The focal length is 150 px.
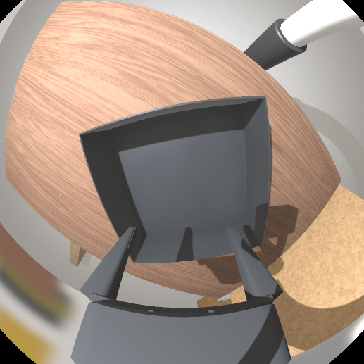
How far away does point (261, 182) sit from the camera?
0.677 ft

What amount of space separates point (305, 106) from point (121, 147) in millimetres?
1616

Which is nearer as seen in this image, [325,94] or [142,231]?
[142,231]

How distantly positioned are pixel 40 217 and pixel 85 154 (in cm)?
252.5

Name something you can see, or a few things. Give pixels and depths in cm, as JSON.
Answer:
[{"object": "bin", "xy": [184, 176], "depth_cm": 26.7}]

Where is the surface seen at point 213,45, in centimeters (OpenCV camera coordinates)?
(5.6, -23.7, 17.5)

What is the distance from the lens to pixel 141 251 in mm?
277

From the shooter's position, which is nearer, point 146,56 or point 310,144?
point 146,56

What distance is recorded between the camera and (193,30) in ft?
0.534

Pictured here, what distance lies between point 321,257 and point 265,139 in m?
0.477

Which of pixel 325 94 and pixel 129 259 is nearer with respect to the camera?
pixel 129 259

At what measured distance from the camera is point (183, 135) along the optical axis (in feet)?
0.784

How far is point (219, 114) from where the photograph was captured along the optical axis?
0.224 m

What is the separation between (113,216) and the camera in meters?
0.221

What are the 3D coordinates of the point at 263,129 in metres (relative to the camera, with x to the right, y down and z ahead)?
(0.108, -0.069, 0.166)

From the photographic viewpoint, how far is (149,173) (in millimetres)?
265

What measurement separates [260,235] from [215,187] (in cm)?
12.7

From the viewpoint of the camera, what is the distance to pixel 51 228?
1566 millimetres
